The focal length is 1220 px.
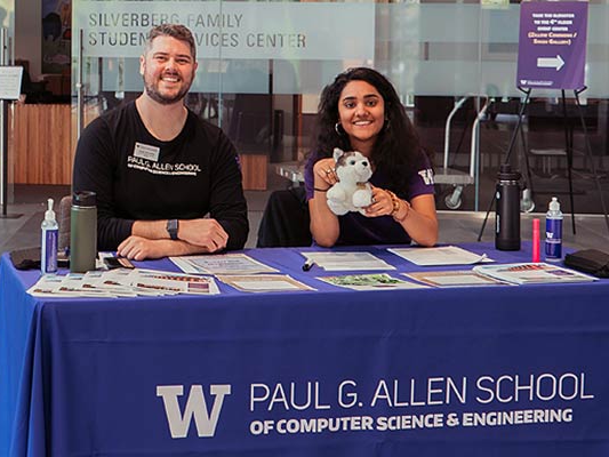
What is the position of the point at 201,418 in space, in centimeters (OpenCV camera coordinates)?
(-22, 41, 265)

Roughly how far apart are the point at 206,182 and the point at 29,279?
3.04 feet

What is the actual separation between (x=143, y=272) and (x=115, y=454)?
19.7 inches

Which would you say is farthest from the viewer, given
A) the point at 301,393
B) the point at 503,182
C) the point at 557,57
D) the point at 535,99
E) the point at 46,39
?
the point at 46,39

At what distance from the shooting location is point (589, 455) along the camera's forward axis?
2886 mm

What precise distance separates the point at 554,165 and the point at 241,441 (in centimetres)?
723

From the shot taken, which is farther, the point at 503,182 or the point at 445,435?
the point at 503,182

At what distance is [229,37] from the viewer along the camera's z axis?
9.22 meters

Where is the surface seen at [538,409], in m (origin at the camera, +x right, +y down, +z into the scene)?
(0.54, 0.42, 2.82)

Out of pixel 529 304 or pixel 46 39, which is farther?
pixel 46 39

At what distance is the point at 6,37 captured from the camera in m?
9.19

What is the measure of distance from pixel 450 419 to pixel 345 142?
115cm

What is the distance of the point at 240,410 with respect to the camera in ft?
8.76

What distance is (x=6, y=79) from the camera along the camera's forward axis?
890cm

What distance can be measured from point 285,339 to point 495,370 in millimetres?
504

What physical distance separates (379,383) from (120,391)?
583 mm

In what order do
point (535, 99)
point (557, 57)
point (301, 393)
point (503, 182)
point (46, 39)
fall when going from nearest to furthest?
point (301, 393) < point (503, 182) < point (557, 57) < point (535, 99) < point (46, 39)

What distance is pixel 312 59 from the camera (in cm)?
925

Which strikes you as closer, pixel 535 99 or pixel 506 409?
pixel 506 409

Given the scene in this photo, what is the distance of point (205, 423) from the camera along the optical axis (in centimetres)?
265

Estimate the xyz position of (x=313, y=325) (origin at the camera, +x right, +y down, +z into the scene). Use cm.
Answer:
(2, 21, 270)

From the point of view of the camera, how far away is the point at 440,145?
9399 millimetres

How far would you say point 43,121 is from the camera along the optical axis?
1089 cm
